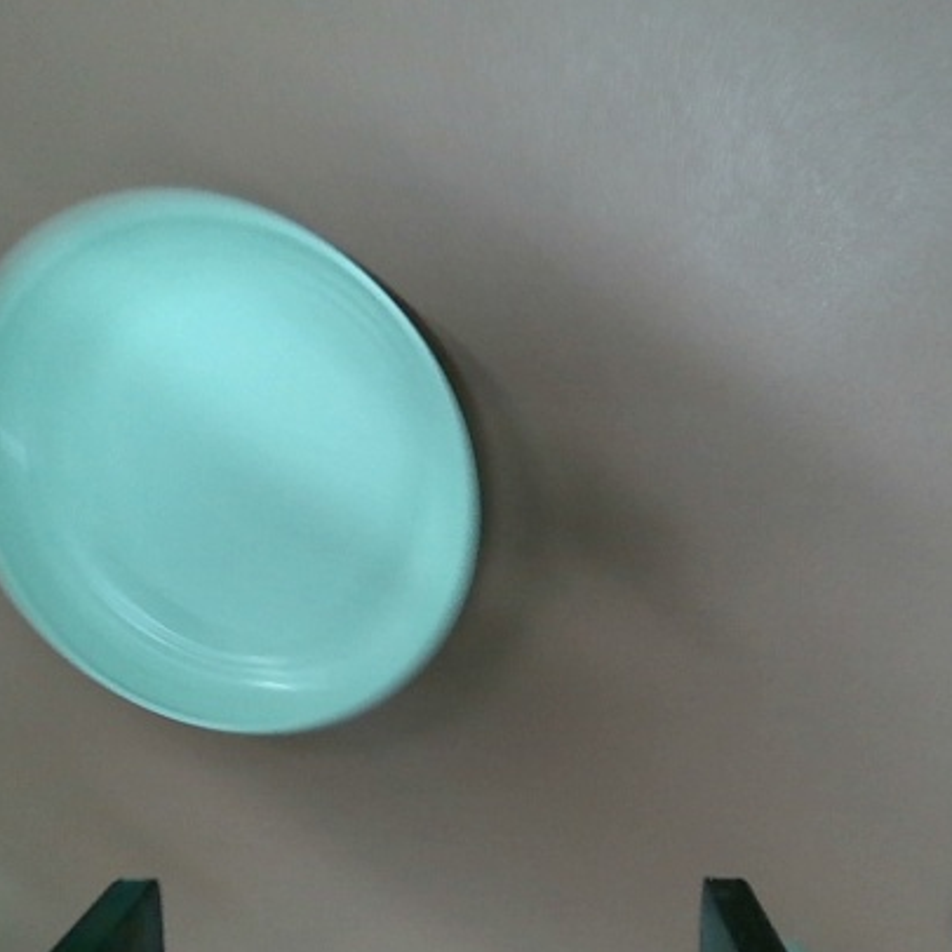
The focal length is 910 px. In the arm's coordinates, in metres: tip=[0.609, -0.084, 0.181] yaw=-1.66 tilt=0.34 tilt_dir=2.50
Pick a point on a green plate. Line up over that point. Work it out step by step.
Green plate: at (215, 454)
Where the gripper would land: (553, 536)
Error right in the picture ~ -0.129 m
Error up in the picture ~ 0.028 m
Picture right, in the arm's axes = (cos(yaw), sin(yaw)) = (cos(-1.66), sin(-1.66)) = (-0.089, -0.996)
Picture up, in the arm's axes = (-sin(yaw), cos(yaw)) = (0.996, -0.089)
Move = error right * picture right + error up * picture up = -0.129 * (-0.089, -0.996) + 0.028 * (0.996, -0.089) = (0.039, 0.126) m
Goal = tip + move = (0.609, -0.084) + (0.039, 0.126) = (0.648, 0.042) m
Length of the move = sqrt(0.039**2 + 0.126**2) = 0.132 m
Lined up to begin with (within 0.02 m)? 0.132 >= 0.02, so no
